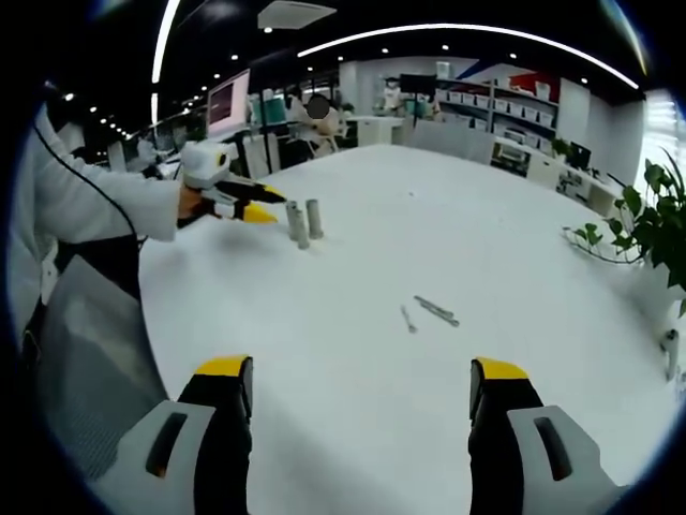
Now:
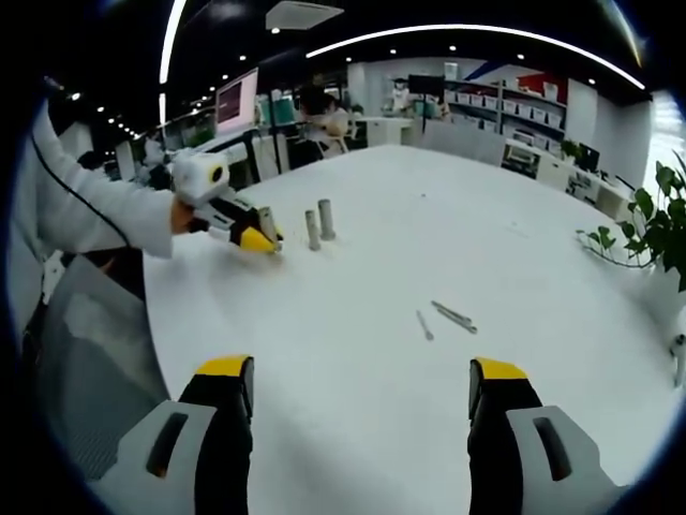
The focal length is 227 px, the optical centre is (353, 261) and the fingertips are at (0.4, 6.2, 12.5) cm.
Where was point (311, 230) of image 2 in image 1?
[300, 228]
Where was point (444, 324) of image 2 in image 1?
[426, 318]
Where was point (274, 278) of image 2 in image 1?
[267, 272]
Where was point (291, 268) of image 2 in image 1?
[282, 263]
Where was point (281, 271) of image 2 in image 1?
[273, 266]
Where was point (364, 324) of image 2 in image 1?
[351, 318]
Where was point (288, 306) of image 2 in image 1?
[280, 299]
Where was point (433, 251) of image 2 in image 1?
[419, 248]
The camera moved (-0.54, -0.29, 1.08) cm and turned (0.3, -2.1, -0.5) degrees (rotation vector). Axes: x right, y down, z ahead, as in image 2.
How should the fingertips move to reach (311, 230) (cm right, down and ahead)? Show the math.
In image 1: (300, 228)
Lens distortion: small
Without the rotation = (300, 228) rotated by (-0.3, 2.1, 0.5) degrees = (309, 229)
Parallax in x = 309 - 311 = -2 px, too small to triangulate
Depth by eye ≈ 32.4 cm
Right of the camera = (x - centre x) · depth / focal length = (311 - 353) · 32.4 / 227 = -6.0 cm
Down from the camera = (y - centre y) · depth / focal length = (230 - 261) · 32.4 / 227 = -4.4 cm
Offset = (right, down, depth) - fingertips = (-6.0, -4.4, 32.4) - (0.4, 6.2, 12.5) = (-6.4, -10.6, 19.9) cm
Between the fingers? no
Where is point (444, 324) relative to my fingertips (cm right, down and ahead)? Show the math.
In image 1: (426, 318)
Lens distortion: small
Without the rotation = (426, 318) rotated by (-0.3, 2.1, 0.5) degrees = (435, 321)
Parallax in x = 435 - 444 = -9 px, too small to triangulate
Depth by eye ≈ 22.4 cm
Right of the camera ≈ 9.8 cm
Down from the camera ≈ 6.8 cm
Offset = (right, down, depth) - fingertips = (9.8, 6.8, 22.4) - (0.4, 6.2, 12.5) = (9.4, 0.6, 9.9) cm
Between the fingers? no
